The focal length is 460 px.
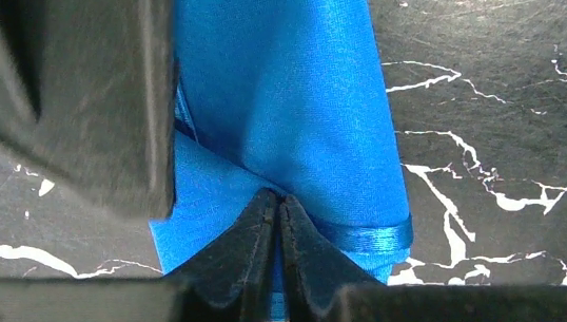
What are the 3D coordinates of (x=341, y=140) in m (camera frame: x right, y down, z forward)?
(0.017, -0.006, 0.136)

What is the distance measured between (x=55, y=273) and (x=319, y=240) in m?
0.13

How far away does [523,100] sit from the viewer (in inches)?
5.31

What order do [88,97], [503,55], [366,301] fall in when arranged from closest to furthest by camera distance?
[366,301] < [88,97] < [503,55]

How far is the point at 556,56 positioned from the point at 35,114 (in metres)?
0.13

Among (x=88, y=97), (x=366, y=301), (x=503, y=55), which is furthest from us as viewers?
(x=503, y=55)

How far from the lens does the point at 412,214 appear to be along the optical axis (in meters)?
0.15

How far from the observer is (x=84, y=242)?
0.571 feet

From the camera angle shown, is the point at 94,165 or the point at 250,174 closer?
the point at 94,165

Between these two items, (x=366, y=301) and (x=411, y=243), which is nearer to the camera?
(x=366, y=301)

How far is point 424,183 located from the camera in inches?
5.88

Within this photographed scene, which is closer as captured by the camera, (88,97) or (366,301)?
(366,301)

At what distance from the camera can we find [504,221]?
0.498 ft

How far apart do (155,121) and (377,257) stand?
3.46 inches

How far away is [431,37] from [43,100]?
103 millimetres

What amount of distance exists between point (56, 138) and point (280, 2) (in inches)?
2.81

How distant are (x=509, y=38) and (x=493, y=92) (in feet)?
0.05

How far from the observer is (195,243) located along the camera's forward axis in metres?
0.16

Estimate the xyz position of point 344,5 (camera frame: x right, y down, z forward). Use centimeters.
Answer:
(1.6, -4.2, 12.2)

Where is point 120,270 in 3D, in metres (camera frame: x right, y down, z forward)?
(-0.063, 0.042, 0.178)

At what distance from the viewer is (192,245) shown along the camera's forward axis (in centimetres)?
15.8

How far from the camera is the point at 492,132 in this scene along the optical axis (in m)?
0.14

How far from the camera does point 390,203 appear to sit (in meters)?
0.14
